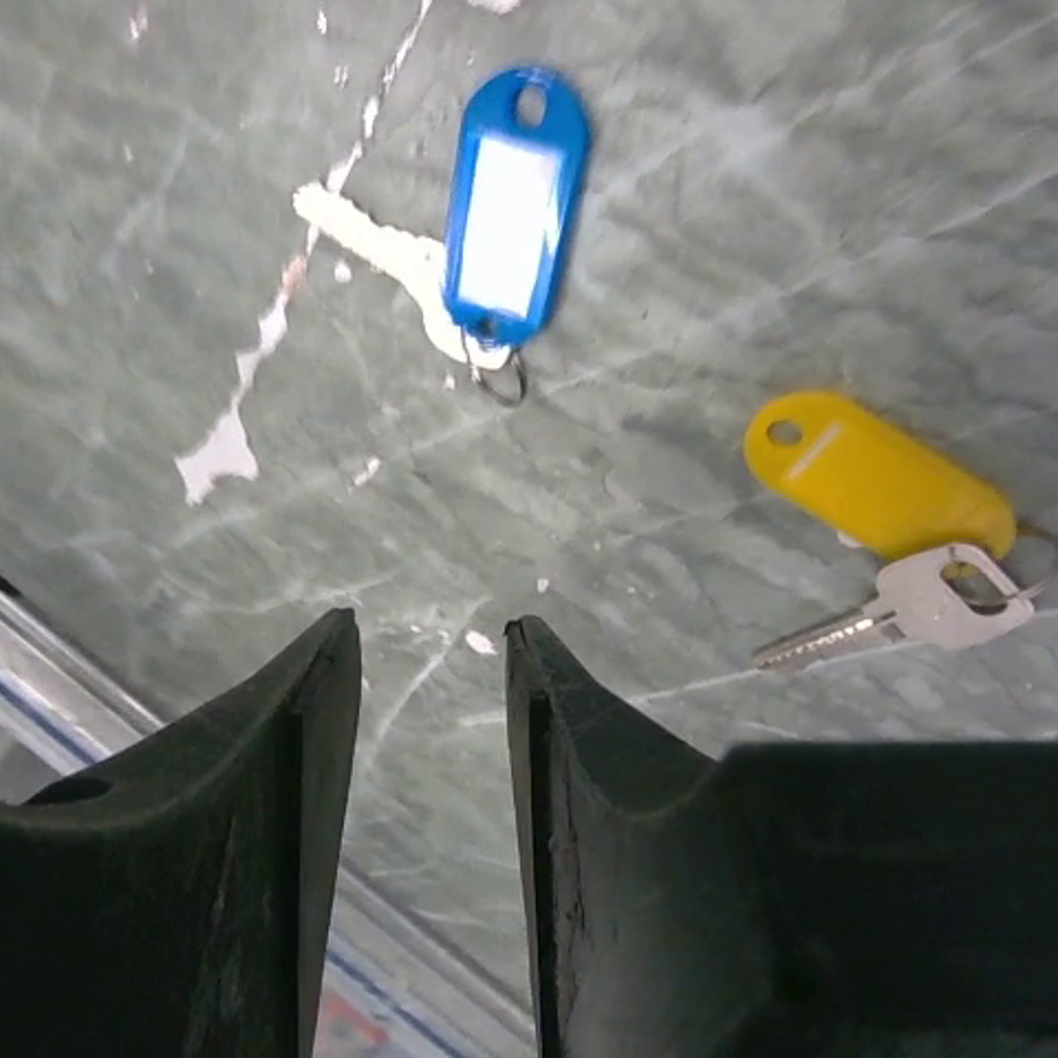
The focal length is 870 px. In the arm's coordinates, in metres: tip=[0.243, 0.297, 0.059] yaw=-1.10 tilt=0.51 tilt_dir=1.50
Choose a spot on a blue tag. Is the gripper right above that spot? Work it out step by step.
Blue tag: pixel (521, 164)
Where the gripper would land: (549, 484)
Error right in the image ≈ -0.008 m
Error up in the image ≈ 0.064 m
Image right, in the arm's axes = (cos(yaw), sin(yaw)) = (cos(-1.10), sin(-1.10)) = (0.454, -0.891)
Image up, in the arm's axes = (-sin(yaw), cos(yaw)) = (0.891, 0.454)
Move = error right × image right + error up × image up = -0.008 × (0.454, -0.891) + 0.064 × (0.891, 0.454) = (0.053, 0.036) m
New position = tip + move = (0.243, 0.297) + (0.053, 0.036) = (0.296, 0.333) m
Length of the move = √(0.053² + 0.036²) = 0.064 m
Lined up (within 0.02 m)? 0.064 ≥ 0.02, so no
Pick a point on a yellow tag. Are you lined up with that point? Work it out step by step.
Yellow tag: pixel (818, 450)
Where the gripper would land: (549, 484)
Error right in the image ≈ 0.050 m
Error up in the image ≈ 0.023 m
Image right, in the arm's axes = (cos(yaw), sin(yaw)) = (cos(-1.10), sin(-1.10)) = (0.454, -0.891)
Image up, in the arm's axes = (-sin(yaw), cos(yaw)) = (0.891, 0.454)
Move = error right × image right + error up × image up = 0.050 × (0.454, -0.891) + 0.023 × (0.891, 0.454) = (0.043, -0.034) m
New position = tip + move = (0.243, 0.297) + (0.043, -0.034) = (0.286, 0.263) m
Length of the move = √(0.043² + (-0.034)²) = 0.055 m
Lined up (within 0.02 m)? 0.055 ≥ 0.02, so no
